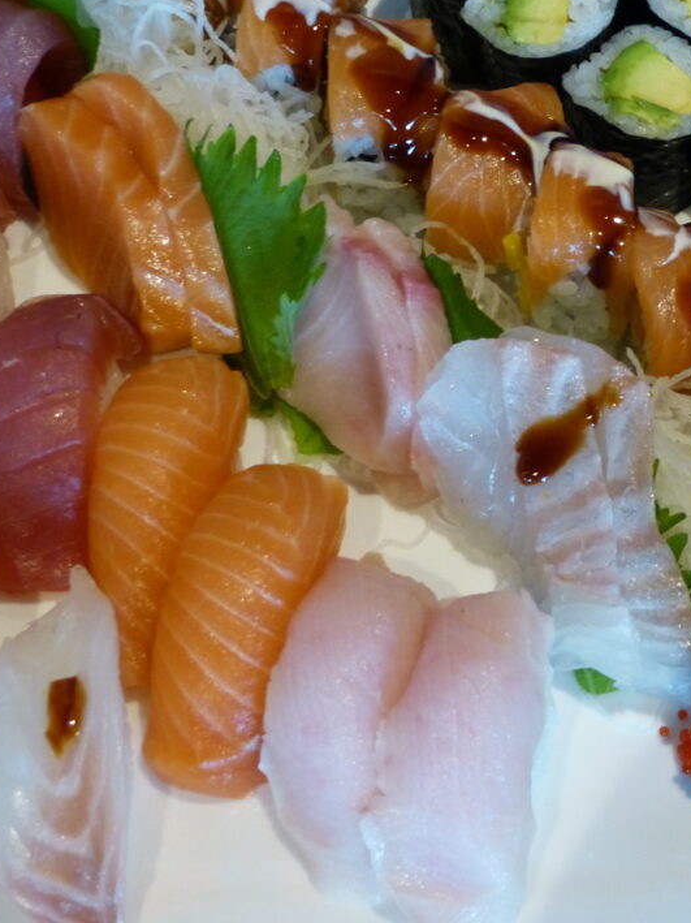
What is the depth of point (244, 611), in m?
0.48
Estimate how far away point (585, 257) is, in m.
0.53
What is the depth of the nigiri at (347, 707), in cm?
47.3
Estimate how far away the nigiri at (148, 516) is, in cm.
49.9
